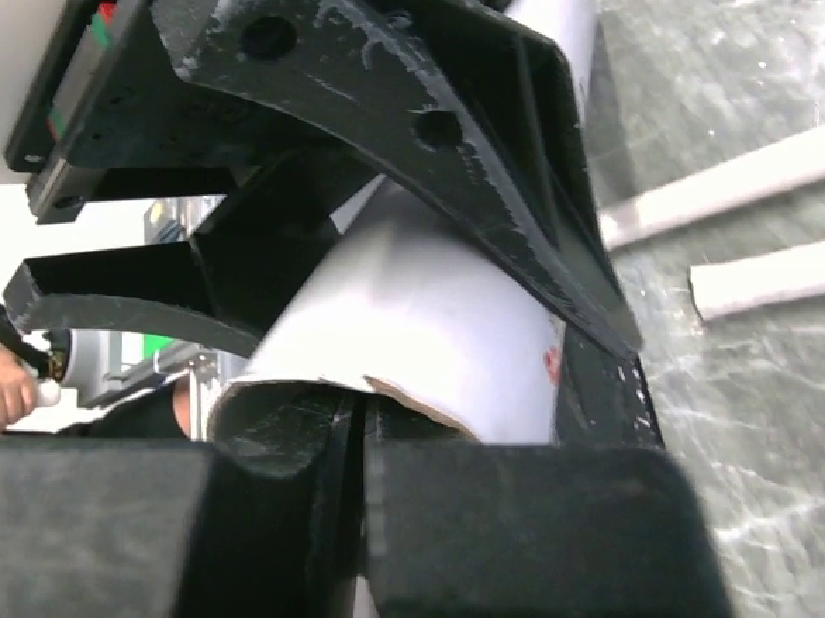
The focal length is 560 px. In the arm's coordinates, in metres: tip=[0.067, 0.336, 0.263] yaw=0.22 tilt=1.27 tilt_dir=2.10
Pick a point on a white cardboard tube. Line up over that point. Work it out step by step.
White cardboard tube: pixel (793, 273)
Going straight down, the gripper lands at: (692, 390)
Error right in the image ~ 0.062 m
Error up in the image ~ 0.053 m
Image right, in the arm's axes = (cos(yaw), sin(yaw)) = (cos(0.22), sin(0.22)) = (0.976, 0.218)
Image up, in the arm's axes = (-sin(yaw), cos(yaw)) = (-0.218, 0.976)
Move = error right * image right + error up * image up = 0.062 * (0.976, 0.218) + 0.053 * (-0.218, 0.976) = (0.049, 0.065) m
Target = tip + move = (0.067, 0.336) + (0.049, 0.065) = (0.116, 0.401) m
Distance to move = sqrt(0.049**2 + 0.065**2) = 0.081 m
Lined up before moving (within 0.02 m)? 0.081 >= 0.02, so no
